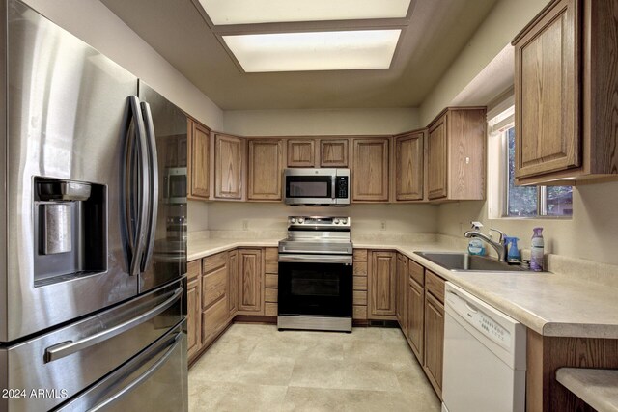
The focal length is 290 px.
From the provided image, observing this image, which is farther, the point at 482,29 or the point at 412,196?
the point at 412,196

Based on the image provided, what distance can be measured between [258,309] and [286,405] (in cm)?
134

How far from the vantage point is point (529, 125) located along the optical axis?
4.44 feet

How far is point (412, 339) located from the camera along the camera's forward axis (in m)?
2.39

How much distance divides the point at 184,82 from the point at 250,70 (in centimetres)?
69

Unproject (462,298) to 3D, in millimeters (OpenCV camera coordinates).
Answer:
(714, 432, 1346)

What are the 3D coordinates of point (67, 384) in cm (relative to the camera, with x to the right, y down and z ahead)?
(-70, 51, 83)

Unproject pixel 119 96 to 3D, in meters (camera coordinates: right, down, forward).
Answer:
(-0.66, -0.38, 1.01)

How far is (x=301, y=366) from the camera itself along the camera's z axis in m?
2.26

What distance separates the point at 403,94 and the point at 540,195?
70.1 inches

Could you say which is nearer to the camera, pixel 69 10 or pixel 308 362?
pixel 69 10

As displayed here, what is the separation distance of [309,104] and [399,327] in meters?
2.71

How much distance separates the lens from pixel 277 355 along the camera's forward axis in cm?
242

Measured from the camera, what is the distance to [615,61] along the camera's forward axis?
102cm

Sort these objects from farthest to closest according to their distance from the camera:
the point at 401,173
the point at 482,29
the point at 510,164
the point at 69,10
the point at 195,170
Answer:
the point at 401,173 > the point at 195,170 > the point at 510,164 > the point at 482,29 > the point at 69,10

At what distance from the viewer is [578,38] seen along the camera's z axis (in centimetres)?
107

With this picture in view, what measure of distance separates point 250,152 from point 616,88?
3.03 m

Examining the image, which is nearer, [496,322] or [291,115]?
[496,322]

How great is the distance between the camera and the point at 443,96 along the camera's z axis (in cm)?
264

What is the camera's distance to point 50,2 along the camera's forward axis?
1478 millimetres

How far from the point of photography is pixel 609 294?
3.75 feet

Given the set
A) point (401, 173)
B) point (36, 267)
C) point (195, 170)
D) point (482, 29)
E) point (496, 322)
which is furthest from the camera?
point (401, 173)

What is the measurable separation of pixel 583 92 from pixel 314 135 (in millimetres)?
2618
